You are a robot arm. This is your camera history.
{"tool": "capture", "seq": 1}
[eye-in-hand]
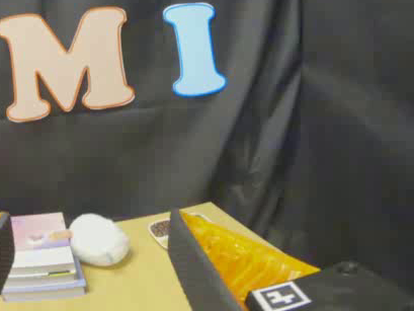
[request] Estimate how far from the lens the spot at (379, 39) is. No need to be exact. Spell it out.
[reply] ninety-three centimetres
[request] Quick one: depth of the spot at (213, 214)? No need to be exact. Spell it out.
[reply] ninety-five centimetres
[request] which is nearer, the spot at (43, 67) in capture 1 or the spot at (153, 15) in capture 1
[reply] the spot at (43, 67) in capture 1
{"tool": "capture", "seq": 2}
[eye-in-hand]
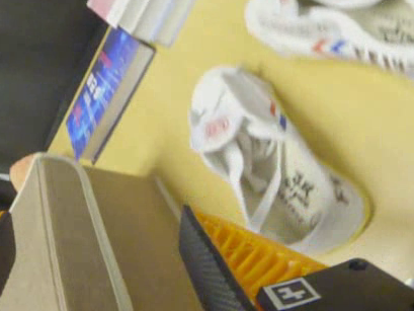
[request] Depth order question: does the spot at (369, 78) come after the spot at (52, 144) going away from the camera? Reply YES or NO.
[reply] NO
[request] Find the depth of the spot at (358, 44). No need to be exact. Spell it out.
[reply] twenty-two centimetres
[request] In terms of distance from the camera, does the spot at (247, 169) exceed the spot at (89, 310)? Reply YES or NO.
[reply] YES
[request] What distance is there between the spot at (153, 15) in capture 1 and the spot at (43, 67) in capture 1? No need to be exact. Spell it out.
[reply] thirty-nine centimetres
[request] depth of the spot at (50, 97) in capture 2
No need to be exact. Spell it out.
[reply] ninety-three centimetres
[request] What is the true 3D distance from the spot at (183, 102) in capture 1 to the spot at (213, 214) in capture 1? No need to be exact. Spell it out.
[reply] forty-one centimetres
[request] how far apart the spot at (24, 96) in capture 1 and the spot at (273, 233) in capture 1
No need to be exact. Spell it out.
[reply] one hundred twelve centimetres
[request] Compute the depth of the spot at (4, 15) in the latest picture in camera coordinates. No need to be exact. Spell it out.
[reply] seventy centimetres
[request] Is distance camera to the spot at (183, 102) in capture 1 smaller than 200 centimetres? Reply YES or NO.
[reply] YES
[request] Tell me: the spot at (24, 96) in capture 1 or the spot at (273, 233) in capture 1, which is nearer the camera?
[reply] the spot at (24, 96) in capture 1
